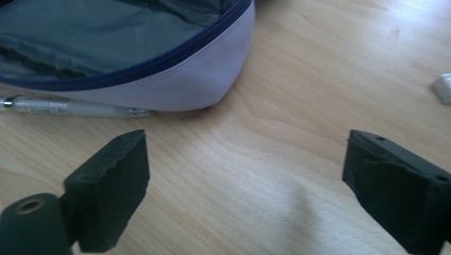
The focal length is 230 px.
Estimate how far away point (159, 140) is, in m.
0.144
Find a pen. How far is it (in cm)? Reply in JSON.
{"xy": [20, 103], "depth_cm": 15.0}
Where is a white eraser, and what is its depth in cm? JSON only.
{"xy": [440, 86], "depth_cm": 15.2}
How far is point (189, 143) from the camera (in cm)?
14.2
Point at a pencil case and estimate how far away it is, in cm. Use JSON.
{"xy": [80, 58], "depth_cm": 16.3}
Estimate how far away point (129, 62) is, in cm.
16.1
